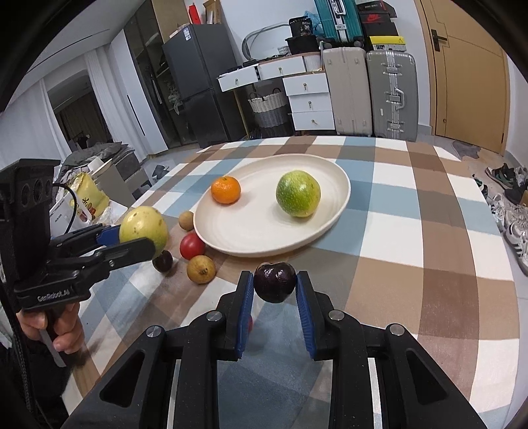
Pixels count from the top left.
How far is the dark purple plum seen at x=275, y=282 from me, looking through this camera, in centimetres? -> About 12.1 cm.
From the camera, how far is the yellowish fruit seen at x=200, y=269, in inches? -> About 7.7 in.
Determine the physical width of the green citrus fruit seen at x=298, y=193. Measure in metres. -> About 0.050 m.
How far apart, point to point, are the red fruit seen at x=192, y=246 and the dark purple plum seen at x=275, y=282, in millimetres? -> About 144 mm.
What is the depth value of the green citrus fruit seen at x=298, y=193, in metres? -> About 0.209 m.
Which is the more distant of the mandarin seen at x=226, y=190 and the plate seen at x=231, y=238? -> The mandarin.
